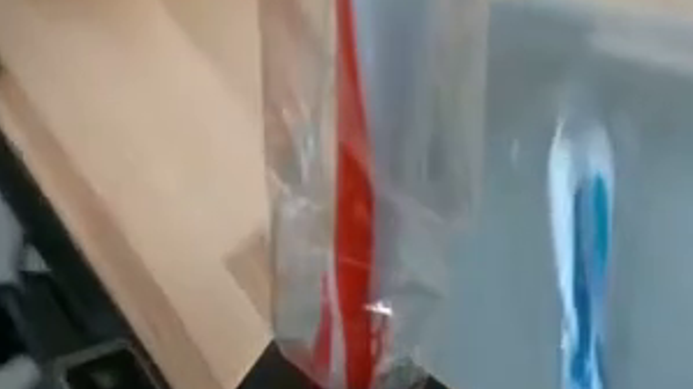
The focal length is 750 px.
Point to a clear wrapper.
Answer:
(358, 128)

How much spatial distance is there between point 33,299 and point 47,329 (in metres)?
0.016

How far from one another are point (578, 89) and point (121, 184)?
0.181 m

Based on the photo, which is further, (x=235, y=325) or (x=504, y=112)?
(x=235, y=325)

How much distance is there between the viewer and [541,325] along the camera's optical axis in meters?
0.255

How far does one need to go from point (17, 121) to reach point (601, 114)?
0.242 m

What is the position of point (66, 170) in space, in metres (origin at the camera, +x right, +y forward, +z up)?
(-0.123, 0.321, 0.011)

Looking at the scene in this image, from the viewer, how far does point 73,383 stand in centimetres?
26.7

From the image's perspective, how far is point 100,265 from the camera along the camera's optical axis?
1.040 feet

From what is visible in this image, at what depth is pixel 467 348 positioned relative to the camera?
26.3 cm

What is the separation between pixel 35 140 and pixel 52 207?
3.1 cm

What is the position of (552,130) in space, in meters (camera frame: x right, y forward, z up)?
(0.066, 0.253, 0.020)

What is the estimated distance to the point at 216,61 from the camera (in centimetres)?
29.4

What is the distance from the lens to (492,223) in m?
0.260

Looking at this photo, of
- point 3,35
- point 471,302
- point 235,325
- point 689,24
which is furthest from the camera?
point 3,35

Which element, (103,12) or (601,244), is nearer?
(601,244)

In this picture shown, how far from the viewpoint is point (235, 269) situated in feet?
0.967

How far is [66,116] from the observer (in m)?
0.320
